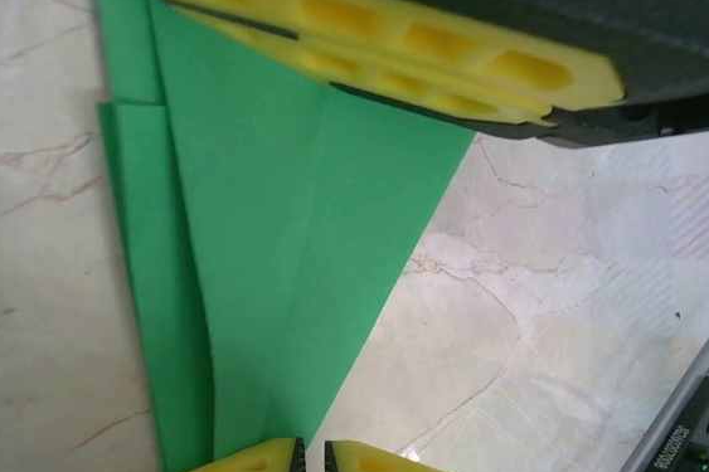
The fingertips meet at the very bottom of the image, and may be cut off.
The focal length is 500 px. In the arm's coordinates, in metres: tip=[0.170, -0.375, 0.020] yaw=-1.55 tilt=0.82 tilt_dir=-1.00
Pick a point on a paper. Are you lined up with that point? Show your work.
Paper: at (280, 227)
Spot straight below the gripper: (292, 455)
Error right in the image ≈ -0.005 m
Error up in the image ≈ 0.044 m
Image right, in the arm's axes = (cos(yaw), sin(yaw)) = (cos(-1.55), sin(-1.55)) = (0.021, -1.000)
Image up, in the arm's axes = (-sin(yaw), cos(yaw)) = (1.000, 0.021)
Move = error right * image right + error up * image up = -0.005 * (0.021, -1.000) + 0.044 * (1.000, 0.021) = (0.044, 0.006) m
New position = tip + move = (0.170, -0.375) + (0.044, 0.006) = (0.214, -0.369) m
Distance to move = sqrt(0.044^2 + 0.006^2) = 0.044 m
Lined up (within 0.02 m)? 0.044 >= 0.02, so no
